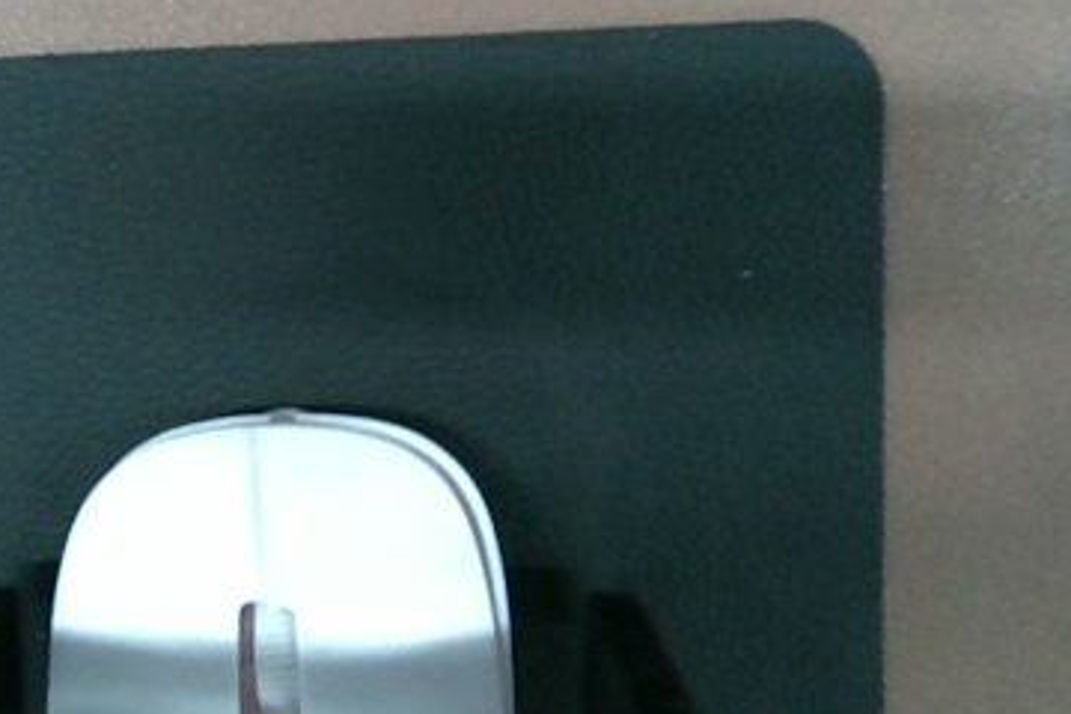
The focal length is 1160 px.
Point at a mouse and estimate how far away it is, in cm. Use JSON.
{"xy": [281, 673], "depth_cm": 13.6}
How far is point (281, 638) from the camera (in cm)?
13.6
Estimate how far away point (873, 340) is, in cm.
15.0
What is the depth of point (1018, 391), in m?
0.151
